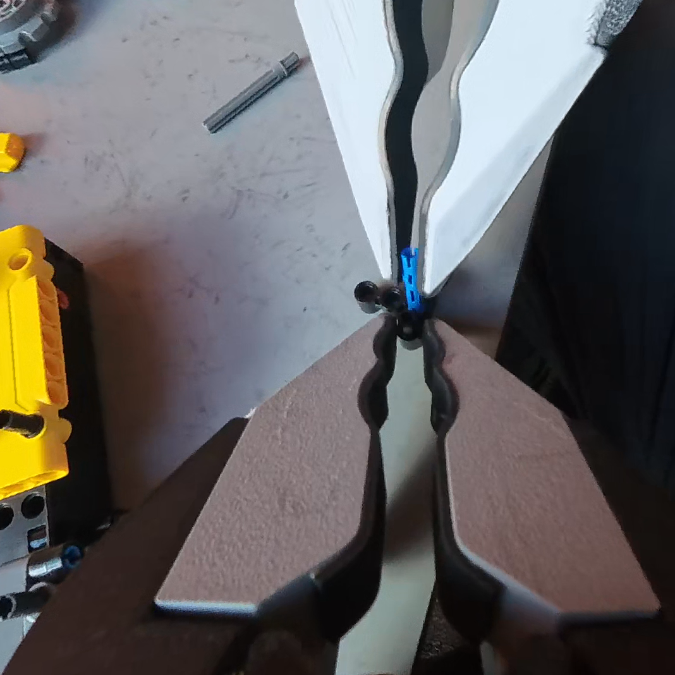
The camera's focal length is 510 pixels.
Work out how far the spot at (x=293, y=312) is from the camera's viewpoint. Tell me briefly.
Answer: From the viewpoint of this photo, the spot at (x=293, y=312) is 0.167 m away.
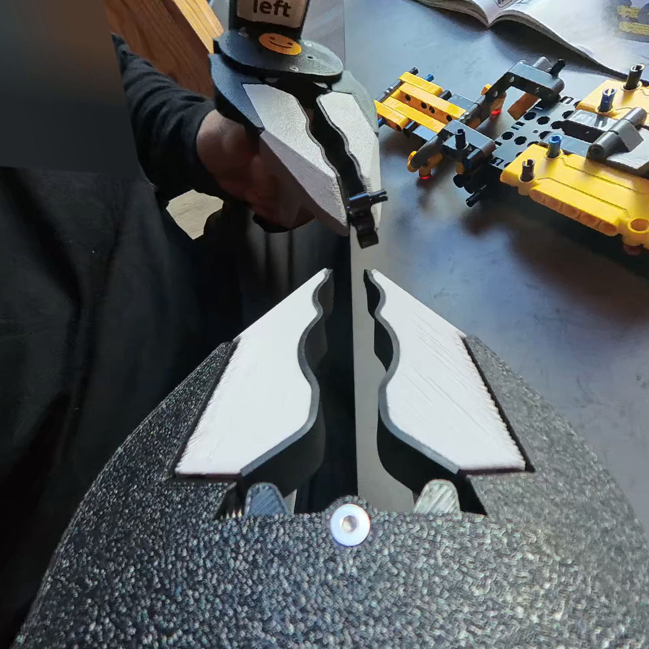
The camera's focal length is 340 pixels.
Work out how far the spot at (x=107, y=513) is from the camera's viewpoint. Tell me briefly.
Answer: From the viewpoint of this photo, the spot at (x=107, y=513) is 0.061 m away.
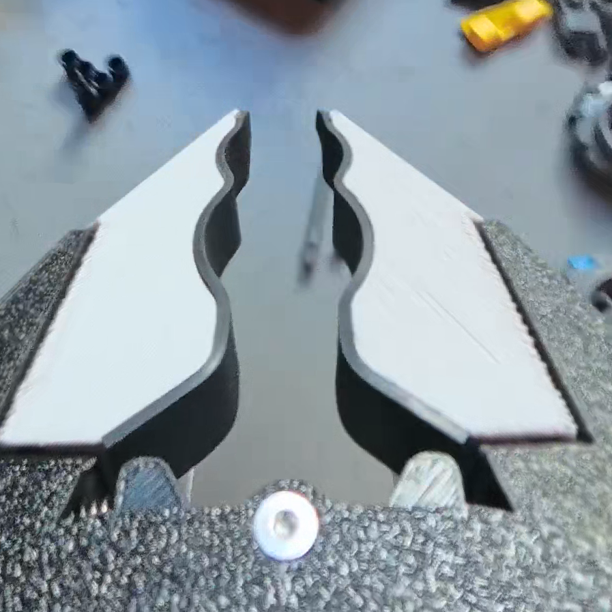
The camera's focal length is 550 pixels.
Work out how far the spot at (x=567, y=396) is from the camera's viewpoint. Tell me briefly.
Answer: From the viewpoint of this photo, the spot at (x=567, y=396) is 0.074 m away.
